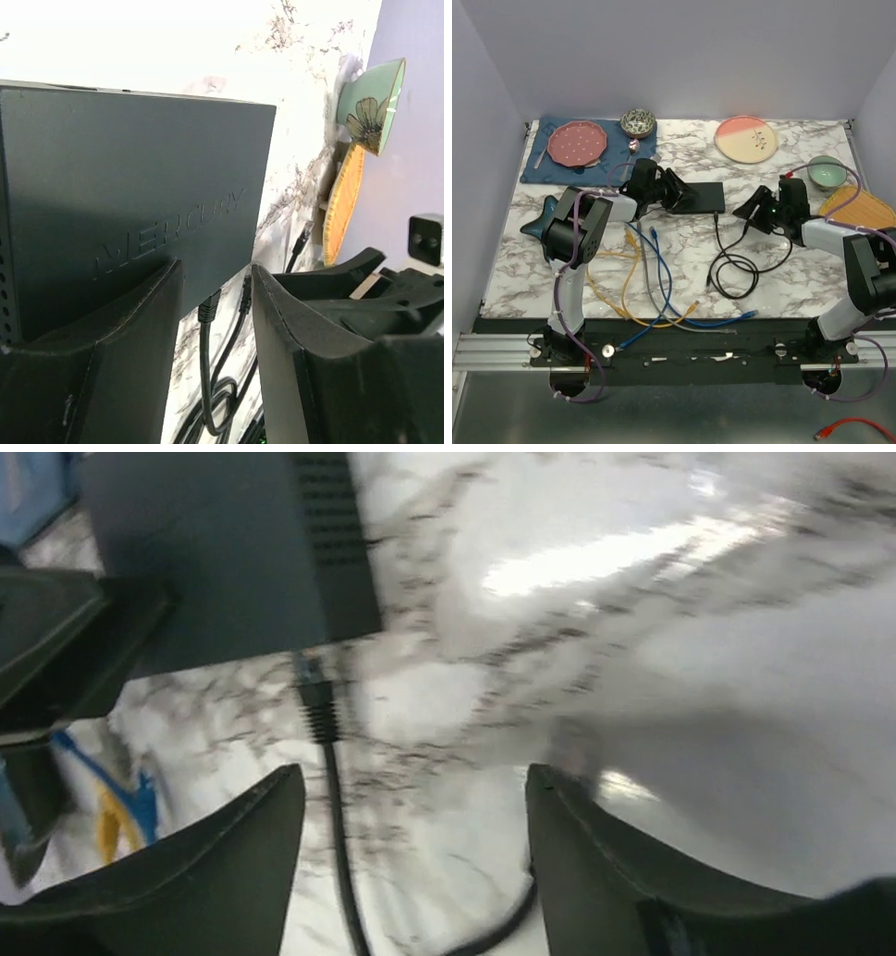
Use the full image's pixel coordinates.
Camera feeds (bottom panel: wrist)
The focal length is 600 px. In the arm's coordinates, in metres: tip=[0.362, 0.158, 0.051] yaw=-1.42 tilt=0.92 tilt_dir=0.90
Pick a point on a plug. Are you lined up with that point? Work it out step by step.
Plug: at (316, 705)
Where the gripper would land, going straight down: (501, 743)
Gap right in the picture ≈ -0.065 m
Gap up in the picture ≈ 0.004 m
Picture right, in the arm's axes = (cos(yaw), sin(yaw)) = (cos(-1.42), sin(-1.42)) = (0.150, -0.989)
Picture up, in the arm's axes = (-sin(yaw), cos(yaw)) = (0.989, 0.150)
Move = gap right · picture right + gap up · picture up = -0.065 · (0.150, -0.989) + 0.004 · (0.989, 0.150) = (-0.006, 0.065) m
Goal = tip + move = (0.362, 0.158) + (-0.006, 0.065) = (0.356, 0.223) m
Distance to move = √((-0.006)² + 0.065²) = 0.065 m
Lined up (within 0.02 m)? 0.065 ≥ 0.02, so no
